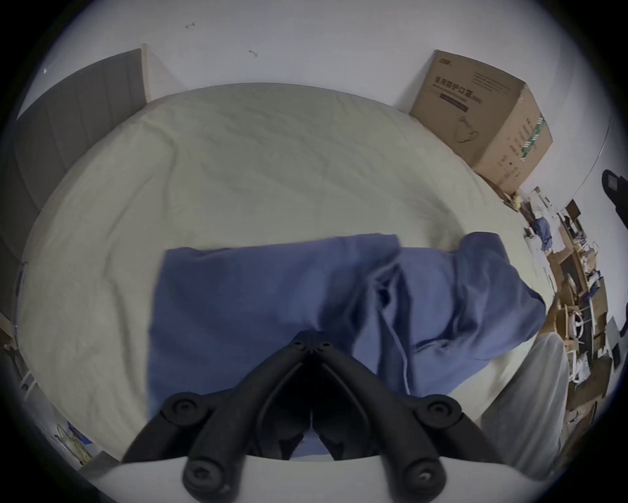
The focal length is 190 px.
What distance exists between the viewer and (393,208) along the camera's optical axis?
9.96 inches

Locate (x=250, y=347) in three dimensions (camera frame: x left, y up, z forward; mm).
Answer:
(47, -69, 119)

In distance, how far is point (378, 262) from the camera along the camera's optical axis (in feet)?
0.595

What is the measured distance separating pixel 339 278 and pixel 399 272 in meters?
0.063

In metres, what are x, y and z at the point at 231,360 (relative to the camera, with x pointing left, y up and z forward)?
(0.060, -0.078, 0.111)

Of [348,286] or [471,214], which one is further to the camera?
[471,214]

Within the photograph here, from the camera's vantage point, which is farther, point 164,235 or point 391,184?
point 391,184

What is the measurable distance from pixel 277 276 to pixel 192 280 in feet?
0.241

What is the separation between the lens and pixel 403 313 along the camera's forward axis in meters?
0.157

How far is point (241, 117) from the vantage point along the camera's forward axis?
404 mm

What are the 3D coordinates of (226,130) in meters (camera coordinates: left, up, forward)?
(0.201, 0.278, 0.338)

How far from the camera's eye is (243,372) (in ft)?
0.352

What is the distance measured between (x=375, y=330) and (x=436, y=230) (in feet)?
0.663

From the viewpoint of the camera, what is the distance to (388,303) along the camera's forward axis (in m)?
0.155

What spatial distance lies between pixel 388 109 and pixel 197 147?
3.177ft

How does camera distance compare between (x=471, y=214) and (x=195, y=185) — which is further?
(x=471, y=214)

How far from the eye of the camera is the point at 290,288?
15.0cm

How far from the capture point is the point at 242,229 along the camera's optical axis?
183mm

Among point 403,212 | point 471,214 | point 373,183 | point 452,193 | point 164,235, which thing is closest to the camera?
point 164,235

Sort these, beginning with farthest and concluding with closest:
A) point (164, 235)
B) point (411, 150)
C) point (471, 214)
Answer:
1. point (411, 150)
2. point (471, 214)
3. point (164, 235)

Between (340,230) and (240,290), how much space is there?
0.405 feet

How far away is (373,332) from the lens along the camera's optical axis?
138 millimetres

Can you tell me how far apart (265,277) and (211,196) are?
0.456 ft
